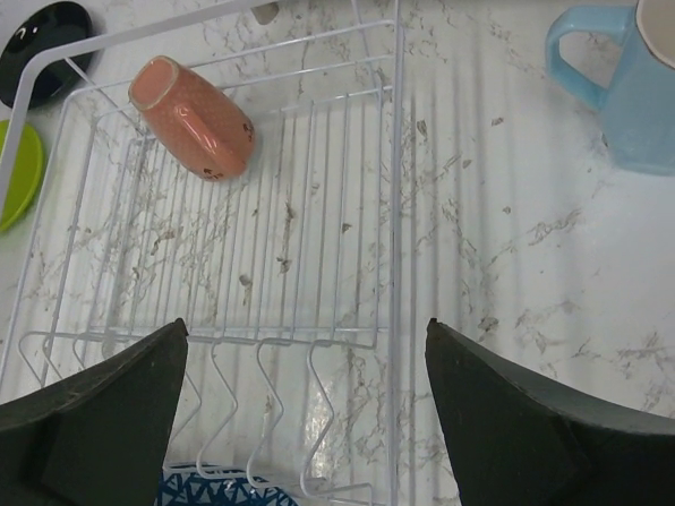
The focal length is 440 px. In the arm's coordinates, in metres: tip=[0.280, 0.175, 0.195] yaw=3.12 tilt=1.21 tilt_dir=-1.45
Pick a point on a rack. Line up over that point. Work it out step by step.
Rack: pixel (273, 260)
Where the gripper would land: (399, 376)
Gap right in the picture ≈ -0.096 m
Gap up in the picture ≈ 0.097 m
Picture right, in the arm's axes = (cos(yaw), sin(yaw)) = (cos(3.12), sin(3.12)) = (-1.000, 0.022)
Picture up, in the arm's axes = (-sin(yaw), cos(yaw)) = (-0.022, -1.000)
Move = gap right × picture right + gap up × picture up = -0.096 × (-1.000, 0.022) + 0.097 × (-0.022, -1.000) = (0.094, -0.099) m
Target = tip + move = (0.280, 0.175) + (0.094, -0.099) = (0.374, 0.076) m
Length of the move = √(0.094² + (-0.099)²) = 0.137 m
Already lined up (within 0.02 m)? 0.137 ≥ 0.02, so no
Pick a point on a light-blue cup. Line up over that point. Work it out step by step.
Light-blue cup: pixel (635, 108)
Where the gripper would land: (399, 376)
Gap right in the picture ≈ 0.152 m
Gap up in the picture ≈ 0.134 m
Picture right, in the arm's axes = (cos(yaw), sin(yaw)) = (cos(3.12), sin(3.12)) = (-1.000, 0.022)
Picture up, in the arm's axes = (-sin(yaw), cos(yaw)) = (-0.022, -1.000)
Move = gap right × picture right + gap up × picture up = 0.152 × (-1.000, 0.022) + 0.134 × (-0.022, -1.000) = (-0.155, -0.131) m
Target = tip + move = (0.280, 0.175) + (-0.155, -0.131) = (0.125, 0.044) m
Length of the move = √((-0.155)² + (-0.131)²) = 0.203 m
Already lined up (within 0.02 m)? 0.203 ≥ 0.02, so no
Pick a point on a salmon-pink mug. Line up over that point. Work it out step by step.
Salmon-pink mug: pixel (197, 123)
Where the gripper would land: (399, 376)
Gap right in the picture ≈ -0.116 m
Gap up in the picture ≈ 0.175 m
Picture right, in the arm's axes = (cos(yaw), sin(yaw)) = (cos(3.12), sin(3.12)) = (-1.000, 0.022)
Picture up, in the arm's axes = (-sin(yaw), cos(yaw)) = (-0.022, -1.000)
Move = gap right × picture right + gap up × picture up = -0.116 × (-1.000, 0.022) + 0.175 × (-0.022, -1.000) = (0.112, -0.178) m
Target = tip + move = (0.280, 0.175) + (0.112, -0.178) = (0.392, -0.003) m
Length of the move = √(0.112² + (-0.178)²) = 0.210 m
Already lined up (within 0.02 m)? 0.210 ≥ 0.02, so no
